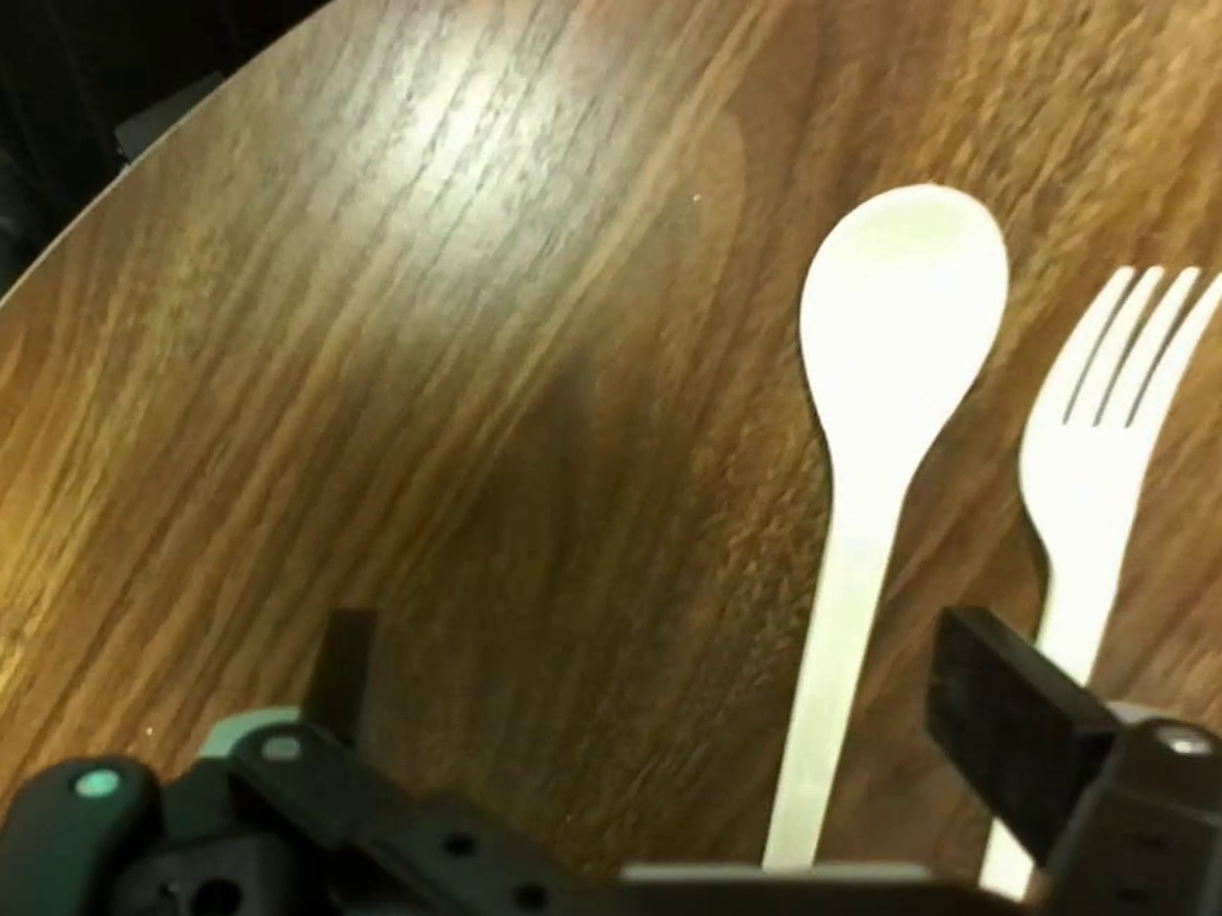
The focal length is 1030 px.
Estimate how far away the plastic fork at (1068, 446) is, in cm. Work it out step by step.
True size ≈ 2.5 cm
Endpoints: (1026, 431), (1144, 473)
Apparent size = √((1144 - 1026)² + (473 - 431)²) = 125 px
Depth = focal length × true size / apparent size = 1030 × 2.5 / 125 = 20.6 cm
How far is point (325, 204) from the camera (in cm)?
20.0
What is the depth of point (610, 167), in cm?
19.8
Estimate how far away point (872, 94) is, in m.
0.194
